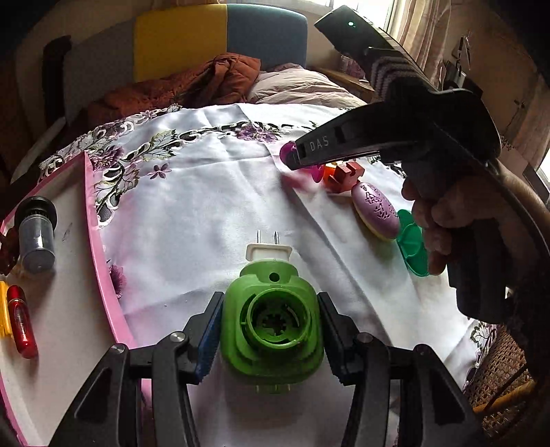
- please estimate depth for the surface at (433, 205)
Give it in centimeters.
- 9.7 cm.
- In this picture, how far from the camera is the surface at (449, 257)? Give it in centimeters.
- 9.4 cm.
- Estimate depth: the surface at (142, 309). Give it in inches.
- 4.7 in.
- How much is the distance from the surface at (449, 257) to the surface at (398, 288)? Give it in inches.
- 2.8 in.
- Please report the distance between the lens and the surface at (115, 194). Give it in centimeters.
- 18.9 cm.
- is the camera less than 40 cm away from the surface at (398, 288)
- Yes.
